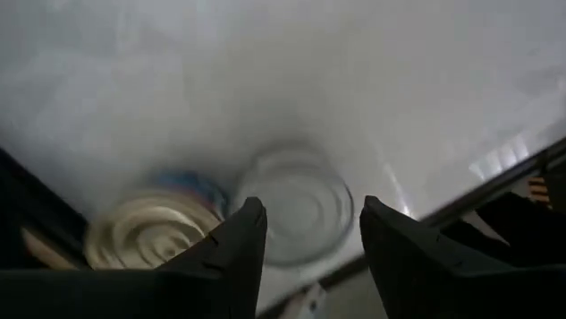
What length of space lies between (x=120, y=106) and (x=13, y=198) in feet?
0.293

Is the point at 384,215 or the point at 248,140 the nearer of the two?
the point at 384,215

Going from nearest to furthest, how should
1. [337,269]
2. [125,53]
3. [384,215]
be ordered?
[384,215] < [125,53] < [337,269]

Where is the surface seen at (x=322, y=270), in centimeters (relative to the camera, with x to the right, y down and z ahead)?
(3.7, 10.4, 27.0)

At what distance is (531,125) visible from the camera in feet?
0.754

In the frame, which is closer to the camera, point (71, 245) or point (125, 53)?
point (125, 53)

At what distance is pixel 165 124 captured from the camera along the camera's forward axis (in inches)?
7.93

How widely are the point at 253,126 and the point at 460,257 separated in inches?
6.49

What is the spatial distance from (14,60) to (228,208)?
165 mm

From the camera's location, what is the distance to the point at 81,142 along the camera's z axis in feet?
0.658

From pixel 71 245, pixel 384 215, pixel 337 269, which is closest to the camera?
pixel 384 215

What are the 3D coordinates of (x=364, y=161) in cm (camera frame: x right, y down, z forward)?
(6.4, 0.2, 22.8)

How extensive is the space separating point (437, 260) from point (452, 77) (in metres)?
0.191

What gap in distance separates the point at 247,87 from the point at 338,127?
7.2 cm

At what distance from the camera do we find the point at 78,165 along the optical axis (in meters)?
0.207

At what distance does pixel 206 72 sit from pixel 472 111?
199 millimetres

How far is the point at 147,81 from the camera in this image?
0.189m

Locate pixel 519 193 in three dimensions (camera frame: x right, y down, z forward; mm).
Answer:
(213, 30, 255)

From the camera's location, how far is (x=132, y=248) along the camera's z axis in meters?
0.187

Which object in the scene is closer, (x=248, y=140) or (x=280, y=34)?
(x=280, y=34)

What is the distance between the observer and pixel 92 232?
0.179 meters

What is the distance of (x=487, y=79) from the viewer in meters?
0.211

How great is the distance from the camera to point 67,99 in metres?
0.189
